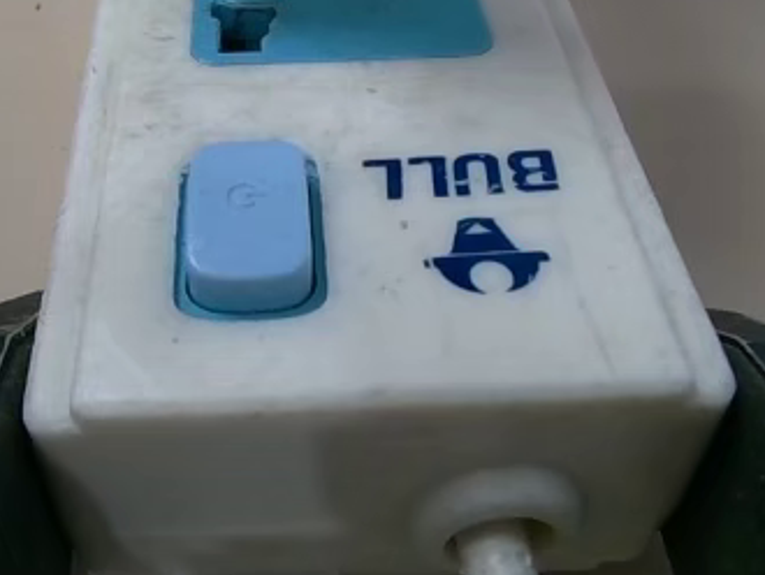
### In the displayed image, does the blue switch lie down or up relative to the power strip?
Up.

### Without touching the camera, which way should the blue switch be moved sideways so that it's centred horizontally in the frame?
Right.

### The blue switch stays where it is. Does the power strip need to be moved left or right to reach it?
Left.

